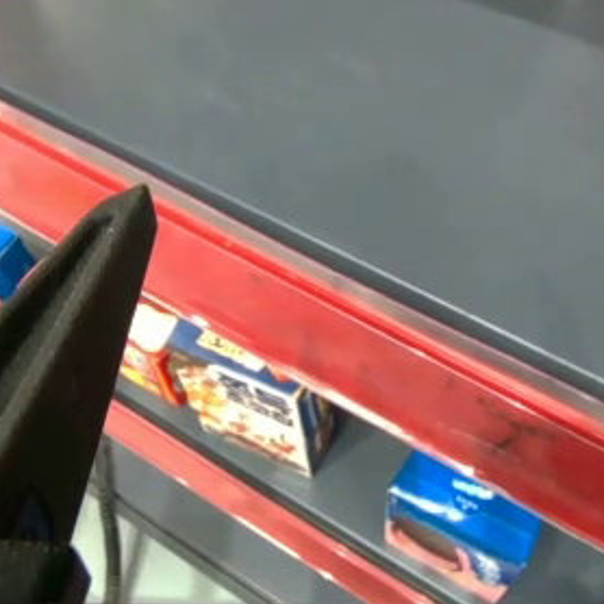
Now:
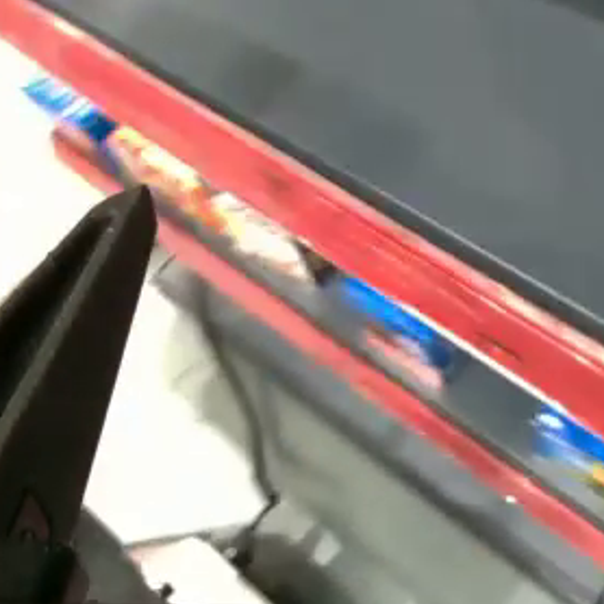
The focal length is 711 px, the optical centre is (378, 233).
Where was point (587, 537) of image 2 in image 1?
out of view
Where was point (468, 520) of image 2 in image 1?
out of view
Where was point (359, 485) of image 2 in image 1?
out of view
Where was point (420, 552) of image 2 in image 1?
out of view
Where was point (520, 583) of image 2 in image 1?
out of view
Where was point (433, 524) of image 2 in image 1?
out of view
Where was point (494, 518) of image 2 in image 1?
out of view
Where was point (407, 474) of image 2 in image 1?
out of view
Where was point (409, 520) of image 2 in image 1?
out of view
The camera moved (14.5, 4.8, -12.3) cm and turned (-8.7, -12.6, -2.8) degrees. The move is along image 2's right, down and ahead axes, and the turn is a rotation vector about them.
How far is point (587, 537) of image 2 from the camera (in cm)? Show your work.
In image 1: out of view, so can't triangulate
Estimated depth: about 63.1 cm
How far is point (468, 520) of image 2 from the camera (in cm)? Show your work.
In image 1: out of view, so can't triangulate
Estimated depth: about 100.4 cm
